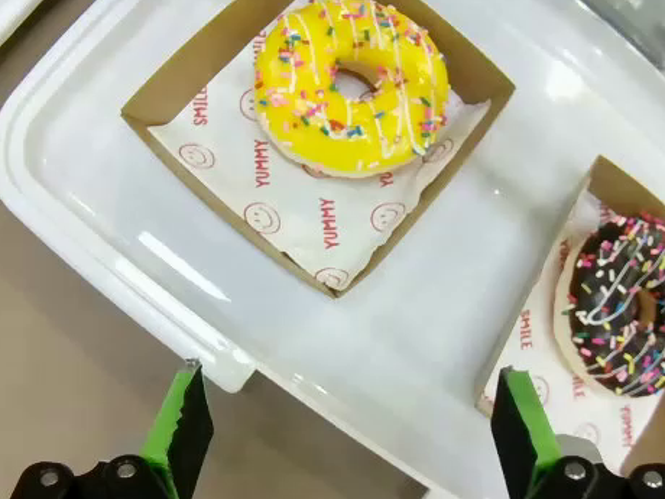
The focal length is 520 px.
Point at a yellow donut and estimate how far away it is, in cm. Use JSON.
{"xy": [344, 136], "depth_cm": 22.7}
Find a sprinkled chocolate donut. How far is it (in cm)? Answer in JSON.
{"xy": [631, 301], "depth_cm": 22.5}
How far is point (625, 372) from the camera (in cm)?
21.9
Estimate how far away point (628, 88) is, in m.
0.287
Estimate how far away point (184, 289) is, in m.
0.237
